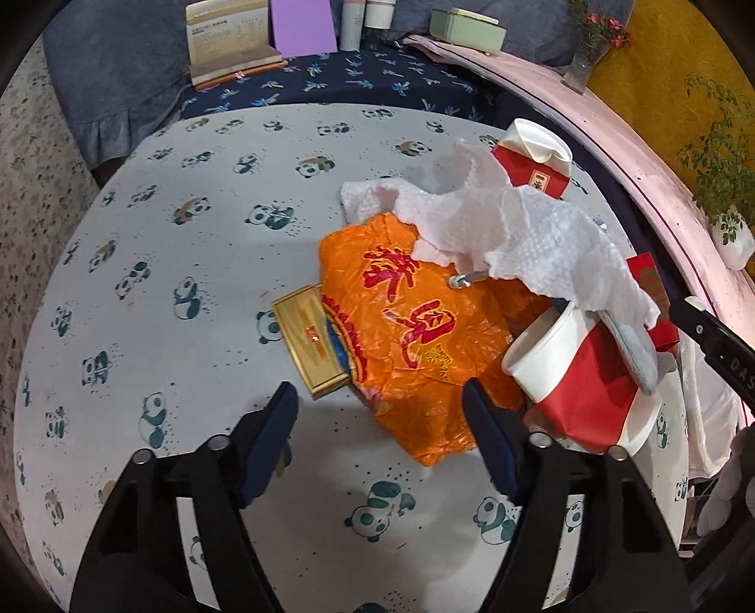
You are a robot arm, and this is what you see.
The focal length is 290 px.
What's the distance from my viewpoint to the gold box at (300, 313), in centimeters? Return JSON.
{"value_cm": 14.8}

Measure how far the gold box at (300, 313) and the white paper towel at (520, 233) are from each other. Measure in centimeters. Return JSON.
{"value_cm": 11.8}

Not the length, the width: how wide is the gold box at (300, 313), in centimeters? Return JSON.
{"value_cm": 2.2}

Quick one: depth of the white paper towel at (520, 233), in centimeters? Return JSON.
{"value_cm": 12.5}

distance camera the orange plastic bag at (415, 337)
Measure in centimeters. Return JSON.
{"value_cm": 13.2}

